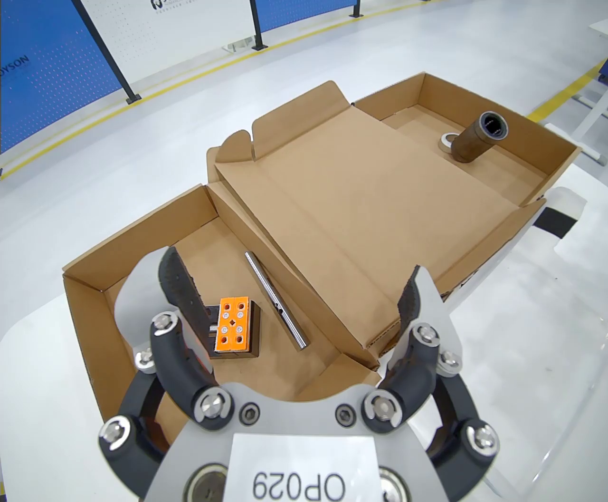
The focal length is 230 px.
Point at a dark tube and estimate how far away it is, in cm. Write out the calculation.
Location: (479, 135)
Endpoints: (470, 124), (485, 151)
Span in the image = √((485 - 470)² + (151 - 124)²) = 31 px
Physical span ≈ 5.0 cm
Distance = focal length × physical span / span in the image = 230 × 5.0 / 31 = 37.1 cm
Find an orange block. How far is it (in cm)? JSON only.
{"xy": [232, 325], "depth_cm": 23.6}
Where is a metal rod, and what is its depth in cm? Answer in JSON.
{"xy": [278, 301], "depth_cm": 28.5}
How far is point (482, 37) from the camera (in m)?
2.353
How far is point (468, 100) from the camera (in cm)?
42.0
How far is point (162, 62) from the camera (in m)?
2.182
